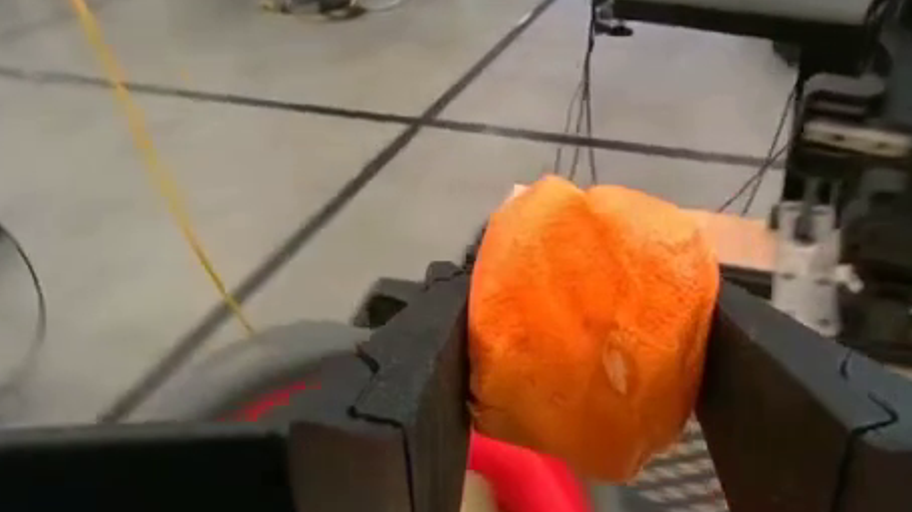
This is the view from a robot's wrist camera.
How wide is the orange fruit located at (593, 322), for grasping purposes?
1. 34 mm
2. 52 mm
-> 1
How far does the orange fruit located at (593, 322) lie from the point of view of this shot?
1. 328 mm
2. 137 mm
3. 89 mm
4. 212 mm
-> 3
